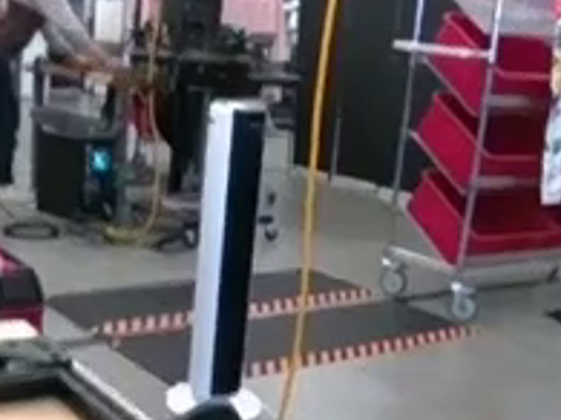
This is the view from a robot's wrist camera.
Under 20 ft from the camera, the surface at column 522, row 107? Answer: Yes
Under 22 ft from the camera, the surface at column 343, row 240? Answer: Yes
Under 30 ft from the camera, the surface at column 18, row 234? Answer: Yes
Under 9.9 ft from the camera, the surface at column 363, row 309? Answer: No
